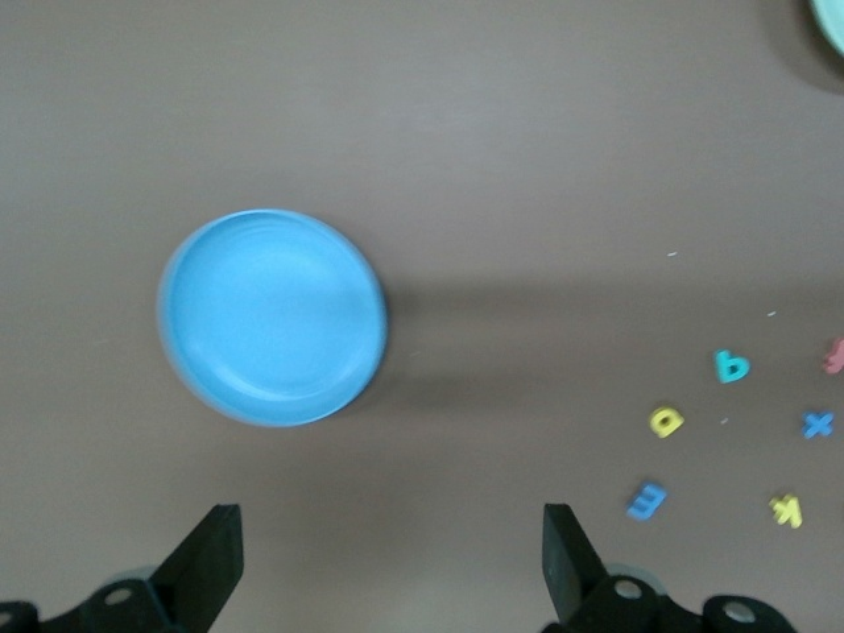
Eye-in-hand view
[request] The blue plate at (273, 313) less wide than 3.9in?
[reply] no
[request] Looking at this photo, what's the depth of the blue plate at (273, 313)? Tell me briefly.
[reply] Depth: 18.5in.
